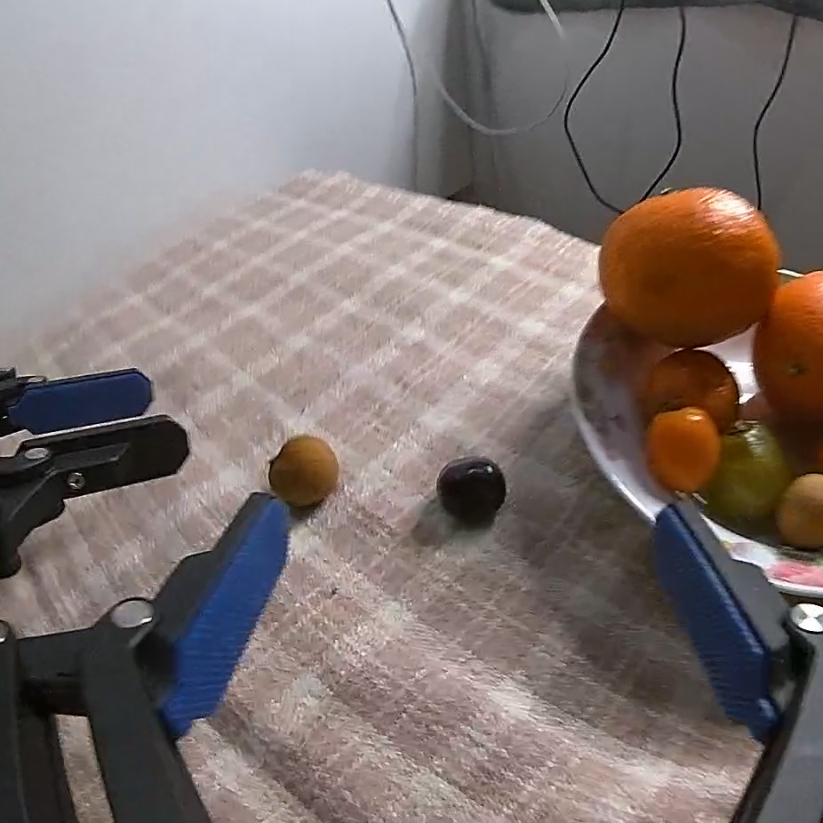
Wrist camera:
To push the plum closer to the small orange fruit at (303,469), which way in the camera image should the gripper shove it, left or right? left
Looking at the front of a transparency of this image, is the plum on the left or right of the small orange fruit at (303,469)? right
